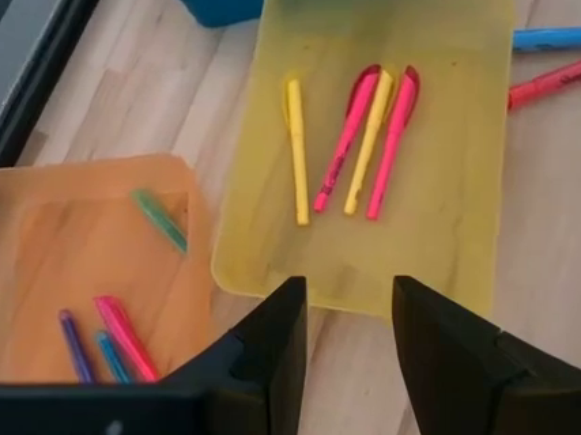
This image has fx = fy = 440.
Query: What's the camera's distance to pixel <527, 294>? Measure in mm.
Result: Looks like 335 millimetres.
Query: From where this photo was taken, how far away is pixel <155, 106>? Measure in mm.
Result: It's about 406 millimetres away.
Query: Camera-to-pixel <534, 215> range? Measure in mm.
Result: 347 millimetres, roughly.
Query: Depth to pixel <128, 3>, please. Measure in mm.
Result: It's about 433 millimetres away.
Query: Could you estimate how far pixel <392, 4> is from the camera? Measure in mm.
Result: 379 millimetres, roughly.
